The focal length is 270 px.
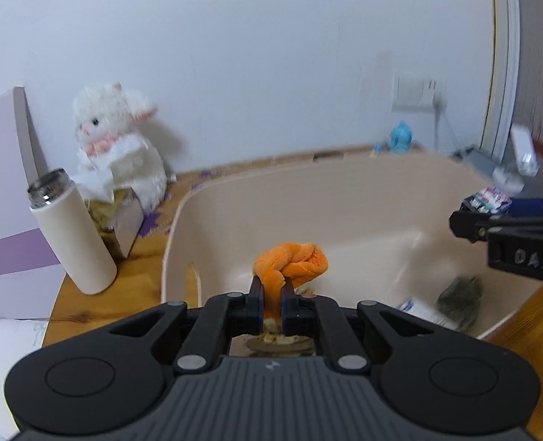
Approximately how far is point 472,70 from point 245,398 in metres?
0.85

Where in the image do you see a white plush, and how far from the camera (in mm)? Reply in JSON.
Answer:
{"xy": [122, 142], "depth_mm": 362}

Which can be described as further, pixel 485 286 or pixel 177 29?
pixel 177 29

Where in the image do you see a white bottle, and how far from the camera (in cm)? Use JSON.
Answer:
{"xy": [70, 234], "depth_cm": 24.0}

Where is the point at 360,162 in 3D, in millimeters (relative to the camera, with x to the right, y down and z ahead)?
(89, -58, 261)

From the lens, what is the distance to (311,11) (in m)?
0.40

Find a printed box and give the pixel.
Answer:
(488, 199)

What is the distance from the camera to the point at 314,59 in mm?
458

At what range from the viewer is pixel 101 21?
317 mm

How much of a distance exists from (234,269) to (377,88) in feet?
1.61

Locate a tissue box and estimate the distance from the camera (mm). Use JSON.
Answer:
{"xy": [122, 219], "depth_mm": 339}

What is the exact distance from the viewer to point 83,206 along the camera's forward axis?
0.856ft

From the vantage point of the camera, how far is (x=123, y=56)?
1.220 ft

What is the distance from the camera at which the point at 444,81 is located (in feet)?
1.73

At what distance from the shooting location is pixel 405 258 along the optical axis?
0.989ft

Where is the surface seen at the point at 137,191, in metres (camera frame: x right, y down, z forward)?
(-0.211, -0.045, 0.393)

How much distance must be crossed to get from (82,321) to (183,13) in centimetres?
49.6

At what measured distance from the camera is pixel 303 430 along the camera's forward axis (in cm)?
3.9

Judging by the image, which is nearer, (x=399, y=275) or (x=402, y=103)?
(x=399, y=275)

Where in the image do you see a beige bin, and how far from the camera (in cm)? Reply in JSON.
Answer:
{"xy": [345, 197], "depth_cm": 27.7}

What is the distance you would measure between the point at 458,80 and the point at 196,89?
65.4 cm

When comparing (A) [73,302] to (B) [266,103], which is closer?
(A) [73,302]

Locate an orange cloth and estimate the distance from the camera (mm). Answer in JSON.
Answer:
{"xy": [292, 264], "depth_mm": 149}
